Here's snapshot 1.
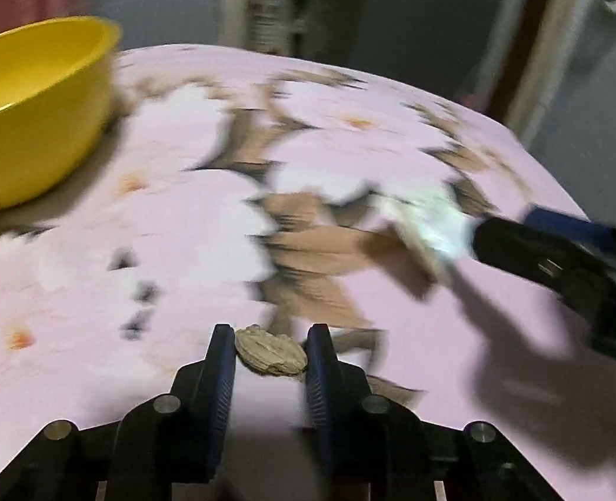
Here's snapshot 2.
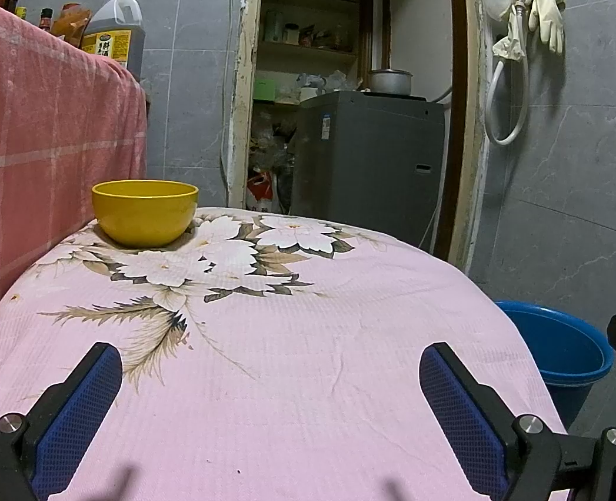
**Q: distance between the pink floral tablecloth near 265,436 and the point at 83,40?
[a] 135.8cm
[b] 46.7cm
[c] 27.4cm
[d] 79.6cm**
[d]

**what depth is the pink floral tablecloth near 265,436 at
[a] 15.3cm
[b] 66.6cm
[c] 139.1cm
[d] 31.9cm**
[a]

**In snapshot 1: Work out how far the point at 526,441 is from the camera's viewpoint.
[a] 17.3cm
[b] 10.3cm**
[b]

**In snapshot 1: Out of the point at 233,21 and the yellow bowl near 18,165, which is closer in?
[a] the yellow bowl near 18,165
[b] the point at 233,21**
[a]

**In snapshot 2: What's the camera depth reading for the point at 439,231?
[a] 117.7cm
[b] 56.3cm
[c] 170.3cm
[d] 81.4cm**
[a]

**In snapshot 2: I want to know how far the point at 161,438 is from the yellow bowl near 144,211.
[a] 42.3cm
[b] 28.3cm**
[b]

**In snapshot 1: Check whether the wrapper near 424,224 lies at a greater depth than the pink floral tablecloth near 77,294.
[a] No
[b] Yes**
[b]

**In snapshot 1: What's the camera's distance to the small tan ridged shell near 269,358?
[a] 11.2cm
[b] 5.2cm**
[a]

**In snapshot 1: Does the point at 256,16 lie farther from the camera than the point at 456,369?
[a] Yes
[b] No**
[a]

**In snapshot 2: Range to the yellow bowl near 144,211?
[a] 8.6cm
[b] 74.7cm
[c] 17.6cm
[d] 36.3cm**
[d]

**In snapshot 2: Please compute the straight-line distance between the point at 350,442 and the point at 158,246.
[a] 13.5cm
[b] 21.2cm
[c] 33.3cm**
[c]

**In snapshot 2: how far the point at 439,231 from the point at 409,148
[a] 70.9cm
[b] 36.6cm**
[b]

